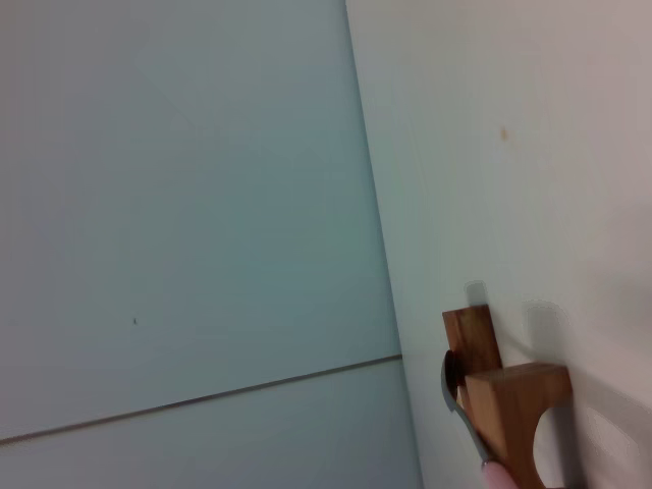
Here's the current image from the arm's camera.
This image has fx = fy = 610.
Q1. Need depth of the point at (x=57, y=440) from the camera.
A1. Roughly 548 millimetres.

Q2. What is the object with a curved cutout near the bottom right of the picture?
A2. It is a brown wooden block with an arch-shaped cutout.

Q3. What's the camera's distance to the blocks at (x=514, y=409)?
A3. Roughly 239 millimetres.

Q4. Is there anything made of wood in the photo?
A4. Yes, there is something wooden in the photo.

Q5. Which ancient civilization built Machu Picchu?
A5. The Inca civilization built Machu Picchu.

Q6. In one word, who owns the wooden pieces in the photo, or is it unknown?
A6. Unknown

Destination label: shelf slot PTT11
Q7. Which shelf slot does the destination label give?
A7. The label gives shelf slot PTT11.

